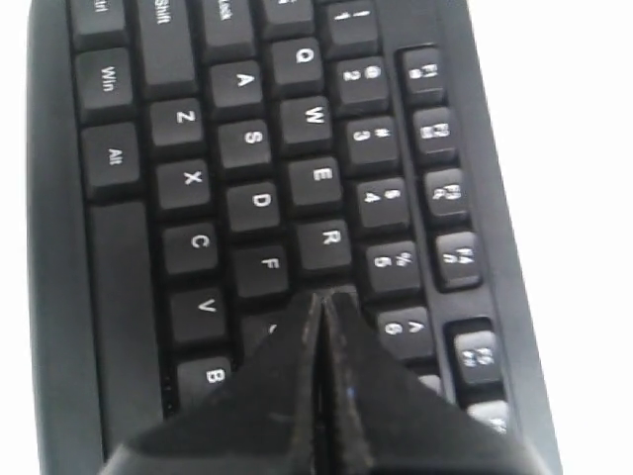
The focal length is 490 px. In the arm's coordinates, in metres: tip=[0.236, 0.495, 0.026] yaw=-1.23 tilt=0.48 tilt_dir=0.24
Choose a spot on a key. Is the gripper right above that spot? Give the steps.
Key: at (104, 79)
Where the gripper would land: (316, 344)
Gap right in the picture ≈ -0.064 m
Gap up in the picture ≈ 0.077 m
Picture right, in the arm's axes = (cos(yaw), sin(yaw)) = (cos(-1.23), sin(-1.23)) = (0.334, -0.942)
Picture up, in the arm's axes = (-sin(yaw), cos(yaw)) = (0.942, 0.334)
Move = gap right × picture right + gap up × picture up = -0.064 × (0.334, -0.942) + 0.077 × (0.942, 0.334) = (0.051, 0.086) m
New position = tip + move = (0.236, 0.495) + (0.051, 0.086) = (0.287, 0.581) m
Length of the move = √(0.051² + 0.086²) = 0.100 m
Lined up (within 0.02 m)? 0.100 ≥ 0.02, so no
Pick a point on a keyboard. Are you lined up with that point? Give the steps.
Keyboard: at (235, 155)
Where the gripper would land: (316, 344)
Gap right in the picture ≈ -0.024 m
Gap up in the picture ≈ 0.054 m
Picture right, in the arm's axes = (cos(yaw), sin(yaw)) = (cos(-1.23), sin(-1.23)) = (0.334, -0.942)
Picture up, in the arm's axes = (-sin(yaw), cos(yaw)) = (0.942, 0.334)
Move = gap right × picture right + gap up × picture up = -0.024 × (0.334, -0.942) + 0.054 × (0.942, 0.334) = (0.043, 0.041) m
New position = tip + move = (0.236, 0.495) + (0.043, 0.041) = (0.279, 0.536) m
Length of the move = √(0.043² + 0.041²) = 0.059 m
Lined up (within 0.02 m)? 0.059 ≥ 0.02, so no
